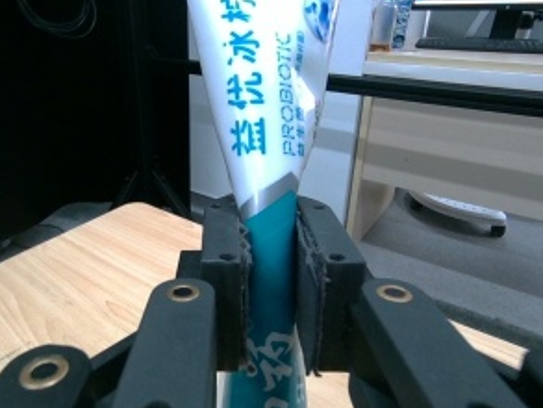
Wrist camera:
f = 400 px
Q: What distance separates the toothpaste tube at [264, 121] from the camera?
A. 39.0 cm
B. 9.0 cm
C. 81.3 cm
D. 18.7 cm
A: B
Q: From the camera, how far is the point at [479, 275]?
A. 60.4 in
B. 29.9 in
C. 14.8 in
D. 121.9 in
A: A
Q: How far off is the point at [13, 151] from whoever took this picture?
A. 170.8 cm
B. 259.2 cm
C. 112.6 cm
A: C
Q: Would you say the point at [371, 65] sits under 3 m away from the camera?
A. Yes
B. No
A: A
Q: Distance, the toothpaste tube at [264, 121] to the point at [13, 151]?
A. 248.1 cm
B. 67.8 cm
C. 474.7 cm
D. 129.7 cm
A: D
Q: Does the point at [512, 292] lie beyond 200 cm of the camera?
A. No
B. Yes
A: A
